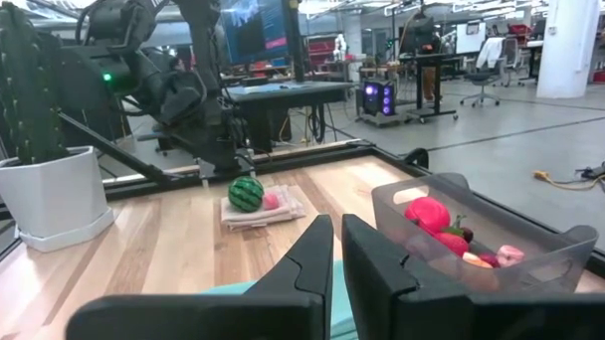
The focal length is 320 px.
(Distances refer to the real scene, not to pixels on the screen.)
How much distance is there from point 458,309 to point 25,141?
0.624 m

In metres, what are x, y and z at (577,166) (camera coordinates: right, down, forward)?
(2.276, -0.029, 2.621)

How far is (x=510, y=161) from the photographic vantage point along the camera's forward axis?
284.7 centimetres

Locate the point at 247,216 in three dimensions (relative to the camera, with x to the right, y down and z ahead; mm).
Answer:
(-88, 74, 515)

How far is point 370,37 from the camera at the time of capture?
4483 mm

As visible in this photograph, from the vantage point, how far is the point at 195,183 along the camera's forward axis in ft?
2.404

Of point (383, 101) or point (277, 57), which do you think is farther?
point (383, 101)

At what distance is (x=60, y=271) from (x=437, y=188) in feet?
1.767

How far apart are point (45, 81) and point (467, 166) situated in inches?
118.22

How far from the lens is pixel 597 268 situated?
1.131 feet

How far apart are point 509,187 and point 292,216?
7.952 feet

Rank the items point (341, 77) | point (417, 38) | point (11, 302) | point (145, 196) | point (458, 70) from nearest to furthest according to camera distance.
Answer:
point (11, 302) < point (145, 196) < point (417, 38) < point (341, 77) < point (458, 70)

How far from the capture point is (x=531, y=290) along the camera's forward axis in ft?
0.877

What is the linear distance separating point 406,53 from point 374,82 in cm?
54.9

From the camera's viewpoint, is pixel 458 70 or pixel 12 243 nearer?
pixel 12 243

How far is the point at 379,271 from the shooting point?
0.066 m

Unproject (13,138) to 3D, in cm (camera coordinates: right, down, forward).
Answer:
(-43.9, -4.8, 48.8)

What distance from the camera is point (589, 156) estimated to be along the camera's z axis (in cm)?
280.0

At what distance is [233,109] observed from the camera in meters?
0.705

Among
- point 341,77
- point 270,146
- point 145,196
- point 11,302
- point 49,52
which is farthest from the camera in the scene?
point 341,77

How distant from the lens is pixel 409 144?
11.271 feet

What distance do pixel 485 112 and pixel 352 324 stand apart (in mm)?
4949

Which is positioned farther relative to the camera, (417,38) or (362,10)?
(362,10)
